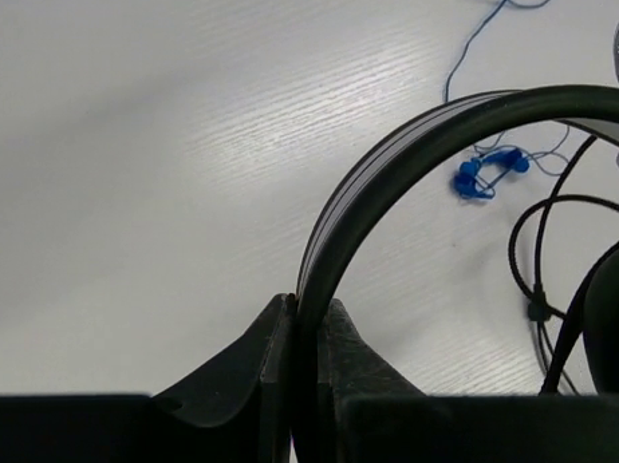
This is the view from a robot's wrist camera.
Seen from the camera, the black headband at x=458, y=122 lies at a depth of 11.1cm.
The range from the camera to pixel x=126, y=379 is 32.8cm.
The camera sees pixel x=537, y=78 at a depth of 40.0cm.
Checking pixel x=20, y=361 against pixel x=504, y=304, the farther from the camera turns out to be pixel x=504, y=304.
